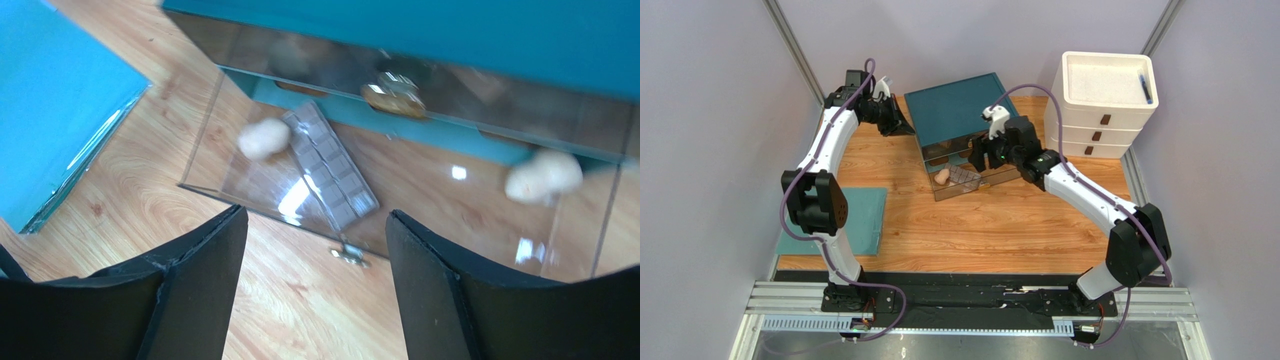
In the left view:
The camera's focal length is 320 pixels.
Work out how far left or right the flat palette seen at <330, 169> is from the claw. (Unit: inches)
Right by 0.6 inches

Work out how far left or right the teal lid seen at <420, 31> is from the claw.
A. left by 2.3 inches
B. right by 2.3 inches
B.

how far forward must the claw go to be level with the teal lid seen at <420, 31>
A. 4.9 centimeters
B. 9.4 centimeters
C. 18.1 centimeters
B.

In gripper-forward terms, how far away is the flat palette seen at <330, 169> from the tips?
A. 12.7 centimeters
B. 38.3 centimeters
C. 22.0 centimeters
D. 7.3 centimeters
A.

